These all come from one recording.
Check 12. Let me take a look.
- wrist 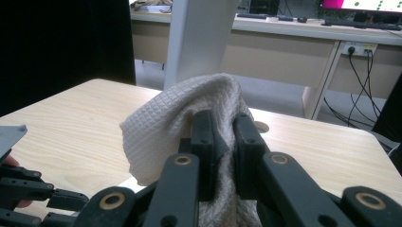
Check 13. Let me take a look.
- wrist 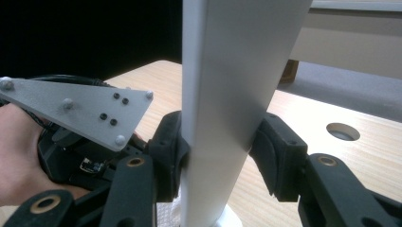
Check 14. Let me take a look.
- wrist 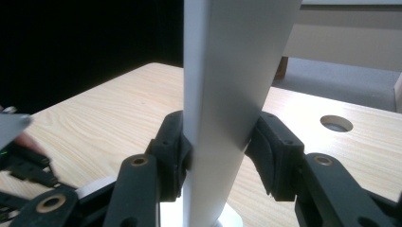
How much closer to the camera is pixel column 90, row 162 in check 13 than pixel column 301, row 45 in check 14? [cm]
123.3 centimetres
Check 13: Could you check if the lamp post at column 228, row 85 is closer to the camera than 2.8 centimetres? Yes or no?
no
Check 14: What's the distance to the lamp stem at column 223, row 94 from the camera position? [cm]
6.6 centimetres
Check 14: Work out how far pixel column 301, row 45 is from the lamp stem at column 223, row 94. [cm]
155.8 centimetres
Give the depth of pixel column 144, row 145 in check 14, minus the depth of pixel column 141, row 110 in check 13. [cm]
18.5 centimetres
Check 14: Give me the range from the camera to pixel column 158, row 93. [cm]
49.7 centimetres
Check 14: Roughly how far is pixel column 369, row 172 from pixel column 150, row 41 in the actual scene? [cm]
121.1 centimetres
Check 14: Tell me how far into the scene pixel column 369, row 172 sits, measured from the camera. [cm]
26.9 centimetres
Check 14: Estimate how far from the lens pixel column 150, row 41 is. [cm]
123.3 centimetres
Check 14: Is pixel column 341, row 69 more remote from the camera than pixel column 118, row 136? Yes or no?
yes
